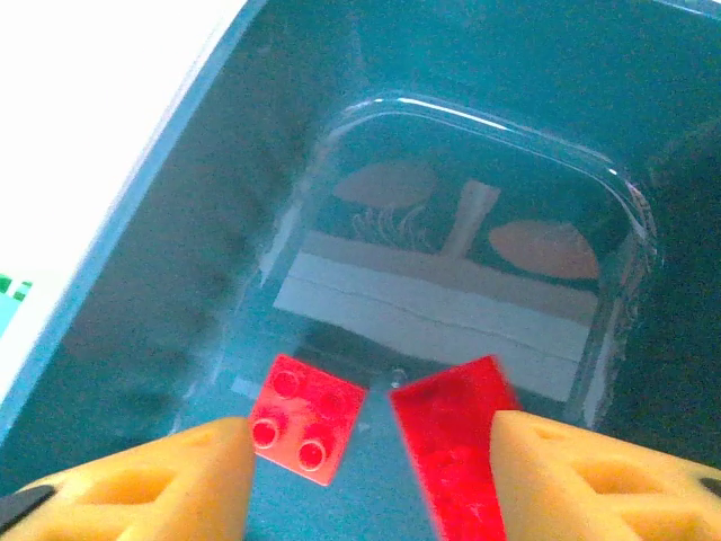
Question: For this image, determine the depth of the dark teal tray. [centimetres]
Answer: 13.0cm

Question: Quick one: is the square red lego near (306, 419) under 2cm wide? Yes or no?
Answer: no

Question: How far into the scene is the longer red lego near (456, 445), counting from the camera (centimetres)?
Answer: 12.7cm

